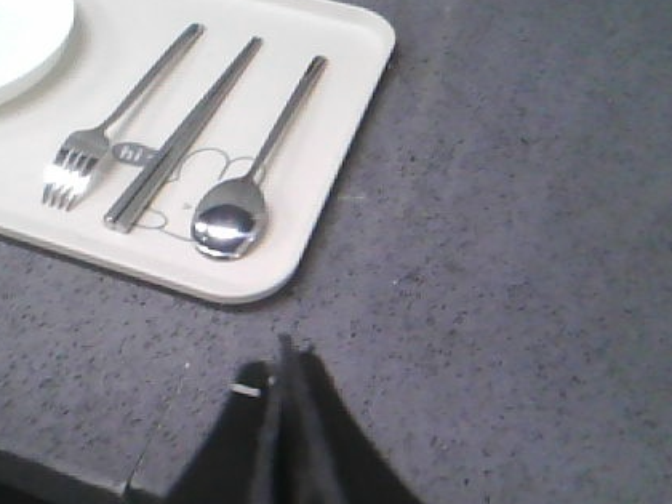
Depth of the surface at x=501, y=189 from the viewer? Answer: 45.3 centimeters
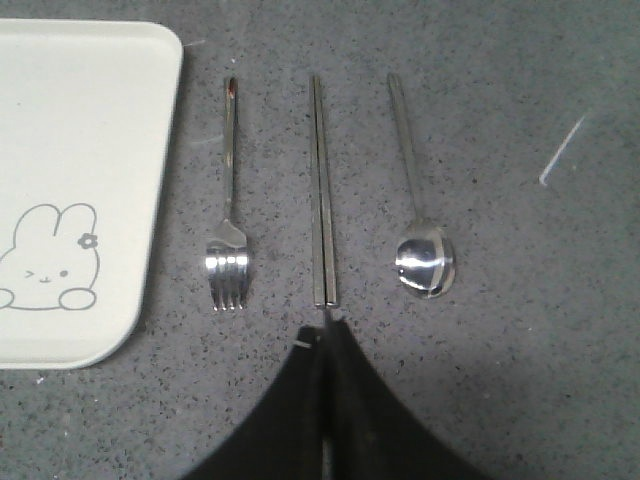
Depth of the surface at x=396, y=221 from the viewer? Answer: 32.0 centimeters
